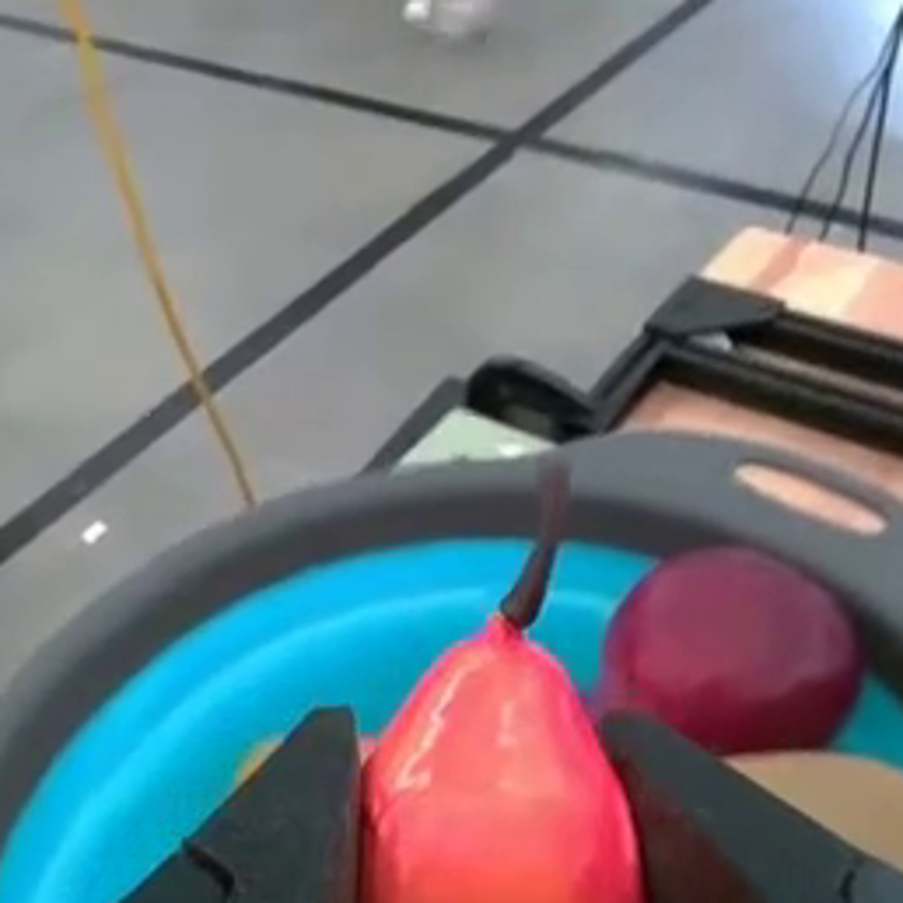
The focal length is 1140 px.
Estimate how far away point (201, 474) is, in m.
1.97
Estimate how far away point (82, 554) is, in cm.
184.5
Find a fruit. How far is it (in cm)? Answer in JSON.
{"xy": [502, 897], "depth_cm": 8.8}
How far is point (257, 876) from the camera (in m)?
0.07
